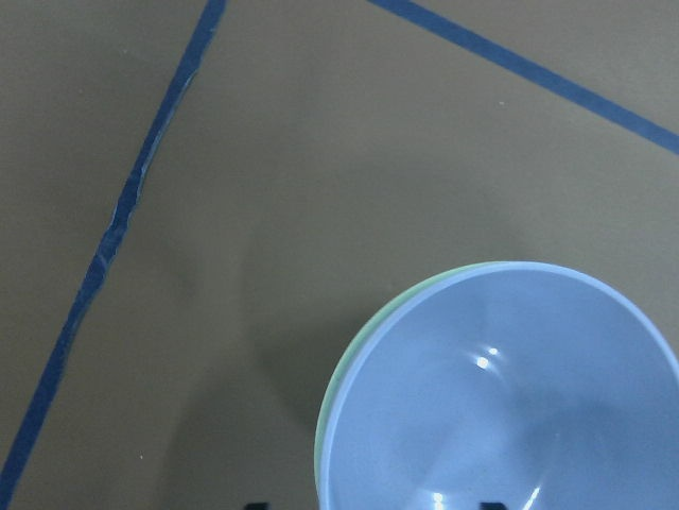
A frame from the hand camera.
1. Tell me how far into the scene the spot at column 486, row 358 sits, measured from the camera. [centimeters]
About 23.8 centimeters from the camera.
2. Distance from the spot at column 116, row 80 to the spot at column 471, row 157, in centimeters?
The distance is about 18.4 centimeters.
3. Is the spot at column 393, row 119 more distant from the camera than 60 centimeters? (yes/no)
No.
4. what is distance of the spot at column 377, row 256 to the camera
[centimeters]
Approximately 25.5 centimeters.
